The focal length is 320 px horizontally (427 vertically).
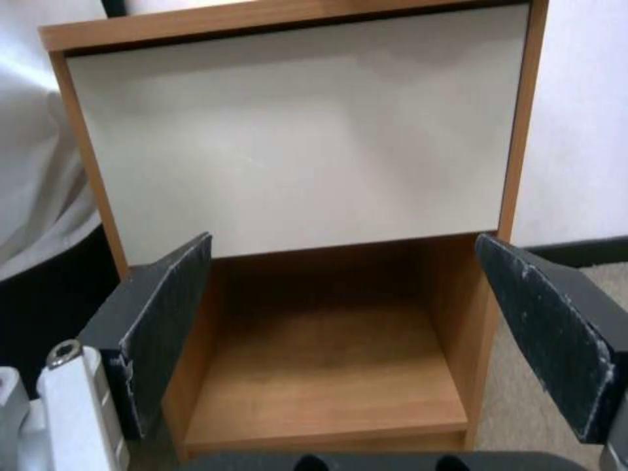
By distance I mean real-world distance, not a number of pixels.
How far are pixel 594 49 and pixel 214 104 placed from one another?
64.8 cm

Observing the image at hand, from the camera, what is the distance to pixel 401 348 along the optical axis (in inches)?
19.70

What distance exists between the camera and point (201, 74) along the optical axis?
24.1 centimetres

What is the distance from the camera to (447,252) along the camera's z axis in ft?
1.438

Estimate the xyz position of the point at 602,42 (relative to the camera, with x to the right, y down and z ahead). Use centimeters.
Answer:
(48.7, -24.5, 53.7)

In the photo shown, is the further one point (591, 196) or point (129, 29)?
point (591, 196)

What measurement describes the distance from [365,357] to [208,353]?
0.245 metres

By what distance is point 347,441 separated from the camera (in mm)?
417

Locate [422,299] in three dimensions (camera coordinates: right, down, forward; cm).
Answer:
(19.2, 8.5, 57.1)

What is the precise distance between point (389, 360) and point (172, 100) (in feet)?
1.301

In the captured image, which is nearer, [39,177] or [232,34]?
[232,34]

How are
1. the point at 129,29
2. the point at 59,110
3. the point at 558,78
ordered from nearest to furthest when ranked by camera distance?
the point at 129,29 → the point at 59,110 → the point at 558,78

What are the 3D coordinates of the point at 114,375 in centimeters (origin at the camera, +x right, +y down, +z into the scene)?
(-4.6, 2.4, 7.3)

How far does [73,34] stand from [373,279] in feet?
1.706

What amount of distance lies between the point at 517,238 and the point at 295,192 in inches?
23.56

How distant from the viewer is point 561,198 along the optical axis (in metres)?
0.638

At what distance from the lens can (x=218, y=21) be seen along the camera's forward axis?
0.215 metres

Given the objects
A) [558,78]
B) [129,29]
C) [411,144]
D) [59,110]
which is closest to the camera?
[129,29]

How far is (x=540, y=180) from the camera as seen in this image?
624mm

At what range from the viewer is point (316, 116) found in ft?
0.831

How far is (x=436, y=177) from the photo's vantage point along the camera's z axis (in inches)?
10.75

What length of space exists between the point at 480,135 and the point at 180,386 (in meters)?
0.399
